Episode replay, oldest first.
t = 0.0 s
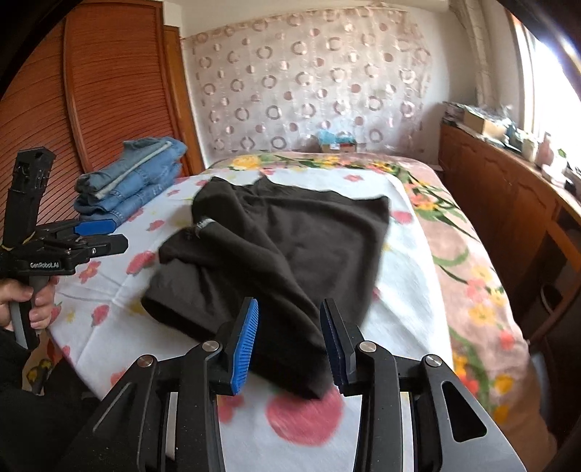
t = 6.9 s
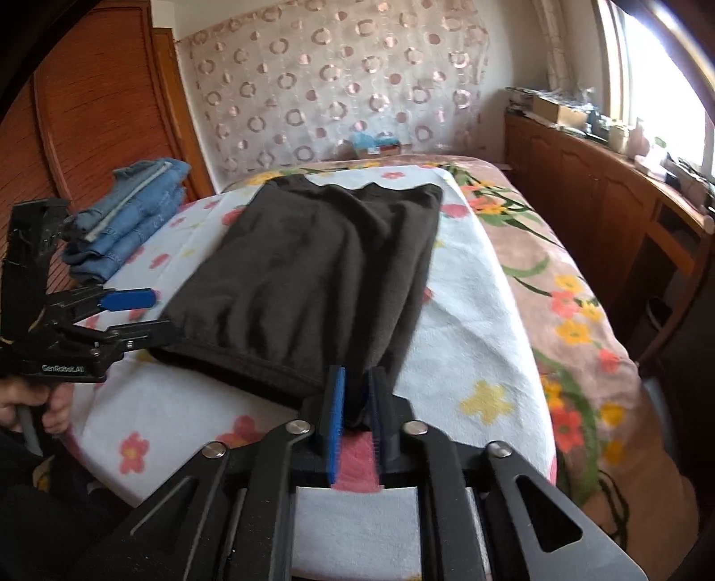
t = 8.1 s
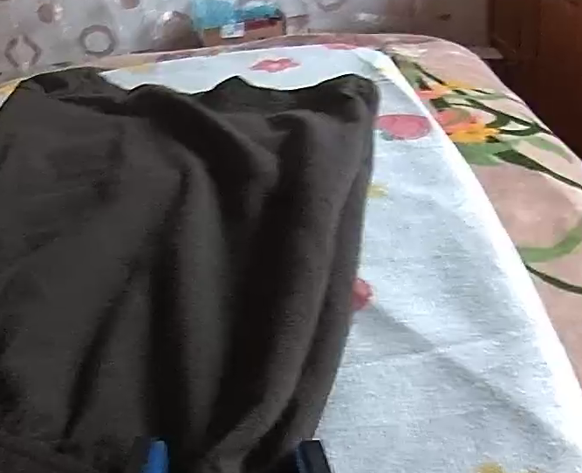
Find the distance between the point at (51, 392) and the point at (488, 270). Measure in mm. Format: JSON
{"result_mm": 137}

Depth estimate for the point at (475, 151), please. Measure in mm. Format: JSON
{"result_mm": 791}

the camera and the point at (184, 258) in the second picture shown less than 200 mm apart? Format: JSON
{"result": false}

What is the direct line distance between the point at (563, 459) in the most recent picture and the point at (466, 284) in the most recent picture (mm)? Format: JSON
{"result_mm": 67}

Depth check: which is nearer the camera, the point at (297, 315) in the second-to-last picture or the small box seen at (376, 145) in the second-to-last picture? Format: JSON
{"result": "point at (297, 315) in the second-to-last picture"}

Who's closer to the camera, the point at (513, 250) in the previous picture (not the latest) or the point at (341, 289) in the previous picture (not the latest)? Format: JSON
{"result": "point at (341, 289) in the previous picture (not the latest)"}

